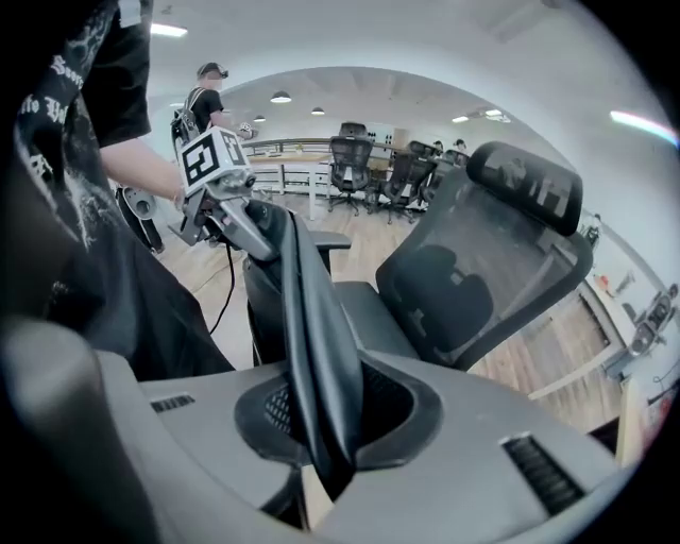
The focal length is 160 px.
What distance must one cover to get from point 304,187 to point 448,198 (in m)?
2.724

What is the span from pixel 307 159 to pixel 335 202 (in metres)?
0.992

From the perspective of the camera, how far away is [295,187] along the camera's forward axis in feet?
8.838

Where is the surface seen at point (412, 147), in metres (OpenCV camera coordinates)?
(0.730, -1.210, 1.313)

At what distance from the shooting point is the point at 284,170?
254.9 centimetres

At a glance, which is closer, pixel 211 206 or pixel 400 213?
pixel 211 206

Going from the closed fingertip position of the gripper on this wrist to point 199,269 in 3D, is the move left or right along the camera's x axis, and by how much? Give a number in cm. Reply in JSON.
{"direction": "left", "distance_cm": 133.2}

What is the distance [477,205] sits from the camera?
1.253ft

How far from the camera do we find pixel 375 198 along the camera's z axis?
2.331 m

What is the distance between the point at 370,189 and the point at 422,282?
2.099 meters

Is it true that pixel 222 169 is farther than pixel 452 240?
No

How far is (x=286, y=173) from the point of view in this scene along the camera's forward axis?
2.627 m

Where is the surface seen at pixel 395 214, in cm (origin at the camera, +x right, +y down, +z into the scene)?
(88.0, -83.9, 240.4)

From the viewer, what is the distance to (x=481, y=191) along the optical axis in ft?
1.221

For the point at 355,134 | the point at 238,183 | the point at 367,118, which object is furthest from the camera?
the point at 367,118

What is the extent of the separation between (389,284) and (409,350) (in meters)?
0.254

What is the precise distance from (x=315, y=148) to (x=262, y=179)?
122.2 cm

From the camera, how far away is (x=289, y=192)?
2.744 m

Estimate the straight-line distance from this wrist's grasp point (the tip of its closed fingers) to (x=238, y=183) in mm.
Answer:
238

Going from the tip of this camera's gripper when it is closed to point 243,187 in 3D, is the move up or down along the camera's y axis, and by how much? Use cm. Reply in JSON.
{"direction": "up", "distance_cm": 17.2}

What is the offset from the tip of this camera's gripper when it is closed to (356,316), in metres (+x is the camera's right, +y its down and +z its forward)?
(0.062, 0.119, 0.432)

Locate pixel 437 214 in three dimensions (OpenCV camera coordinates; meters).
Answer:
(0.332, -0.181, 0.486)

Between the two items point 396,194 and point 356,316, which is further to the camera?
point 396,194

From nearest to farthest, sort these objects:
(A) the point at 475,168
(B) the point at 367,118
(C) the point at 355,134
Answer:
1. (A) the point at 475,168
2. (C) the point at 355,134
3. (B) the point at 367,118

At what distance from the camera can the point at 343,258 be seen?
1479mm

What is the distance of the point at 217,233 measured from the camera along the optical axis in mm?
199

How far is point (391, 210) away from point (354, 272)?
1507 millimetres
